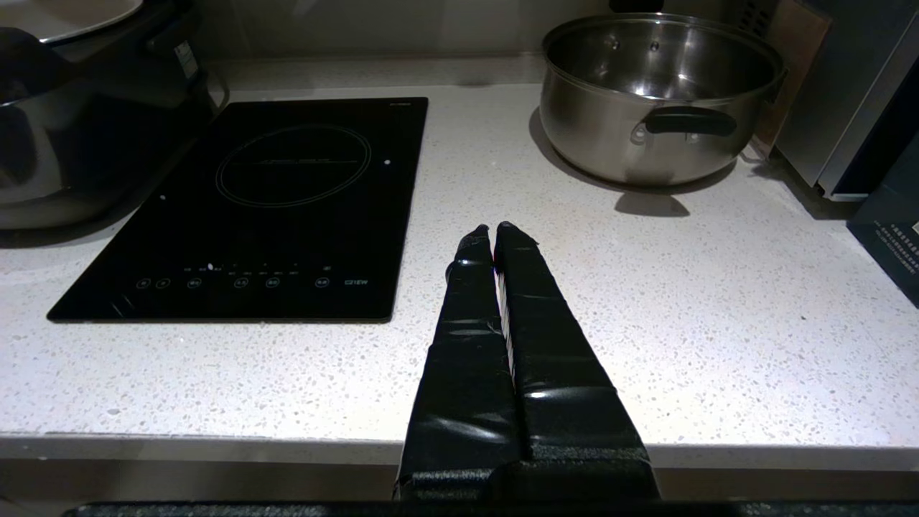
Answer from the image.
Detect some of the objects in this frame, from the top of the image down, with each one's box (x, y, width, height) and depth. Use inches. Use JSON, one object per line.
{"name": "wooden cutting board", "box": [751, 0, 80, 157], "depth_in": 19.4}
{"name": "silver microwave oven", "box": [776, 0, 143, 201], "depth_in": 16.7}
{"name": "stainless steel pot", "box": [540, 14, 245, 172], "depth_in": 17.0}
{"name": "black induction cooktop", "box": [48, 98, 379, 224], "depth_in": 19.9}

